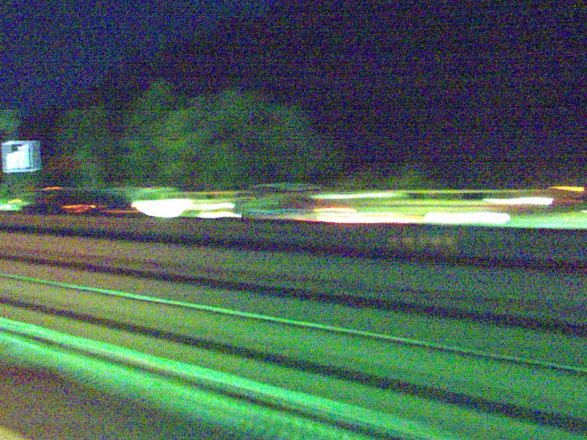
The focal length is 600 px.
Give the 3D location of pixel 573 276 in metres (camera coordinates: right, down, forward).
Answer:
(0.89, 0.17, 2.13)

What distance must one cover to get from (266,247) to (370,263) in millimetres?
491

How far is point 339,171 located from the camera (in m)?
41.2

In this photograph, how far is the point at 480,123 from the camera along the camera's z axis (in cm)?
7413

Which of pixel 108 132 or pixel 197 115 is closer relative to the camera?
pixel 197 115

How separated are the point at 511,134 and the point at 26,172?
177ft

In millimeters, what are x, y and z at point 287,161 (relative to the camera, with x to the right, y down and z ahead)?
(-441, -3404, 35935)

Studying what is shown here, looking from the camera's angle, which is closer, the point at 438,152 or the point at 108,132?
the point at 108,132

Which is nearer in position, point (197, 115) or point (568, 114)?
point (197, 115)

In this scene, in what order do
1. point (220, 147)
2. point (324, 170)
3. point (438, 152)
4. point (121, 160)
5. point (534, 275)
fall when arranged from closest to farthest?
point (534, 275) < point (220, 147) < point (324, 170) < point (121, 160) < point (438, 152)

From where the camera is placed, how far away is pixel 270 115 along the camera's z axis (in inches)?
1524

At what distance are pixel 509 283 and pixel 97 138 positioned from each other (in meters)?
46.5

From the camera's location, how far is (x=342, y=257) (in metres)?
2.58

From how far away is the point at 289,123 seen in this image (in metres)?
37.1

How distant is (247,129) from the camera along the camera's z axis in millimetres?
37652

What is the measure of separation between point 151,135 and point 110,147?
6.00m

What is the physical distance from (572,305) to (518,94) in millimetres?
78857

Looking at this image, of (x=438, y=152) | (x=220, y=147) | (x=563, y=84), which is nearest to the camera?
(x=220, y=147)

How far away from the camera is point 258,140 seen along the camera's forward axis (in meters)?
35.9

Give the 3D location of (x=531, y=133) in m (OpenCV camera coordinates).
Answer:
(26.81, -9.81, 73.65)

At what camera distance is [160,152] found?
3833 centimetres

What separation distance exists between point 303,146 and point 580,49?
54639mm

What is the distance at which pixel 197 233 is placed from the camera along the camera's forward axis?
3.28m
